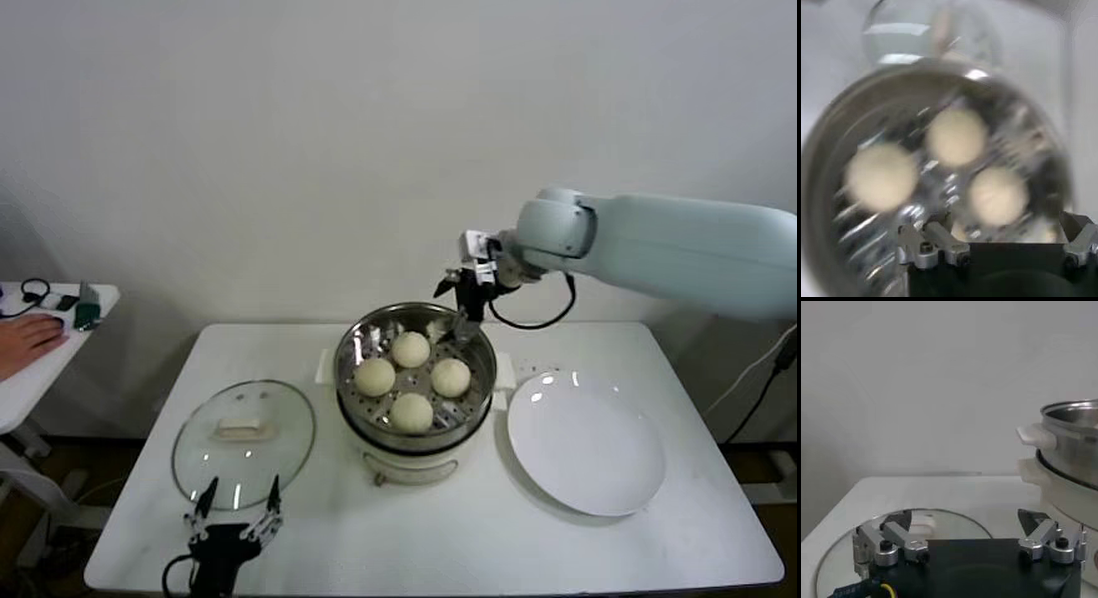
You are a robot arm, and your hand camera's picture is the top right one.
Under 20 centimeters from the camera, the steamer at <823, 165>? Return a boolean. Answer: false
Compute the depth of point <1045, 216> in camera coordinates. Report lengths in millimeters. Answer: ~328 millimeters
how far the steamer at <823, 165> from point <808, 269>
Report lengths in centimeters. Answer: ~11.3 centimeters
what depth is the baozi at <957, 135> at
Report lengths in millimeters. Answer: ~363 millimeters
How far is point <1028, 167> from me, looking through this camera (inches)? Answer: ~14.0 inches
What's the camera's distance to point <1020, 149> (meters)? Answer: ~0.366 meters
